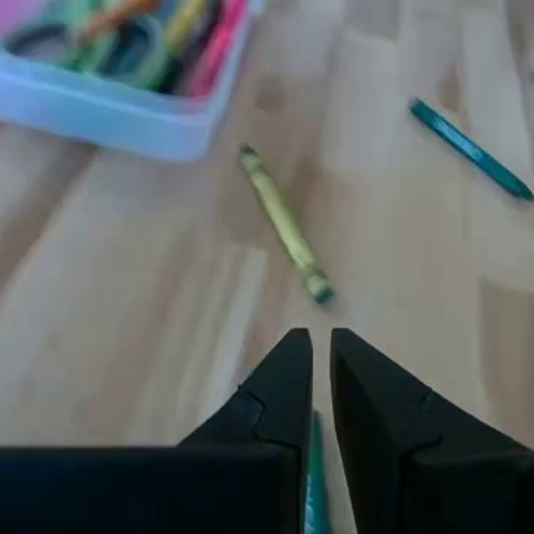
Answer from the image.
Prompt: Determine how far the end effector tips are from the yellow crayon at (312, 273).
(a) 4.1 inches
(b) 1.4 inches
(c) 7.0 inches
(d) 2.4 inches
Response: a

